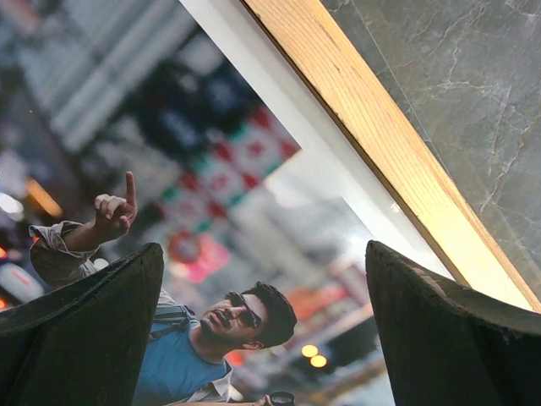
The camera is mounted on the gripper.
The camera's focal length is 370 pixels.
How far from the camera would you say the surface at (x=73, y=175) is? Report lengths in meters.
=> That's 0.164 meters.
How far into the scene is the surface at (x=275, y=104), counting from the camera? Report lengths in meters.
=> Looks like 0.147 meters.
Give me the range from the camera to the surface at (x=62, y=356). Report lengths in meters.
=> That's 0.076 meters.
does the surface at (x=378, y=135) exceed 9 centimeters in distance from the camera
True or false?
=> true
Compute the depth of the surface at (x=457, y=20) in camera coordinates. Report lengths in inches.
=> 5.3 inches or so.
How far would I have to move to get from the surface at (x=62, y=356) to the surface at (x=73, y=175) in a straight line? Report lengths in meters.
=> Looks like 0.108 meters.
